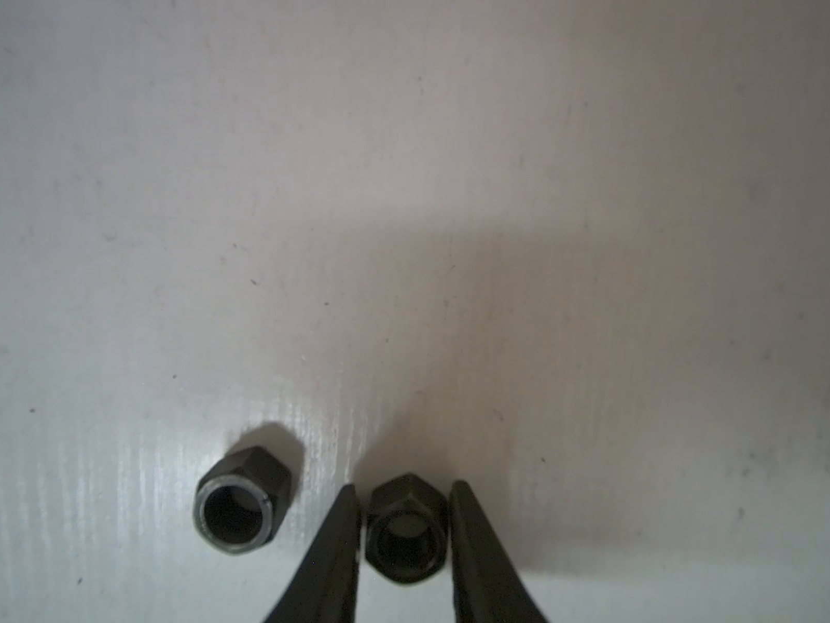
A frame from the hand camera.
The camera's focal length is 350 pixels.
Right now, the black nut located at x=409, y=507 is 0.3in from the gripper tips.
